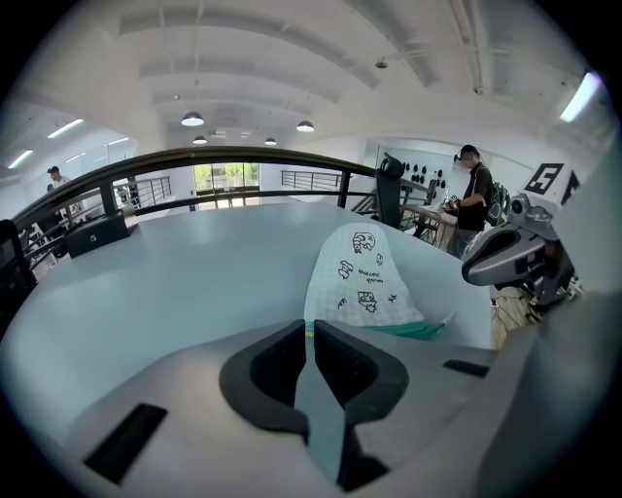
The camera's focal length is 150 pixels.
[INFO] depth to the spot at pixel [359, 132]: 3935 mm
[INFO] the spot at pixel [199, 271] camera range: 217 mm
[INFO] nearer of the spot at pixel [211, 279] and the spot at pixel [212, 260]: the spot at pixel [211, 279]
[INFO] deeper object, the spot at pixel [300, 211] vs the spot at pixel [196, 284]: the spot at pixel [300, 211]
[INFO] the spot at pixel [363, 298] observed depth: 185 mm
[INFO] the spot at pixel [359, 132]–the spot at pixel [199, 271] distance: 5642 mm
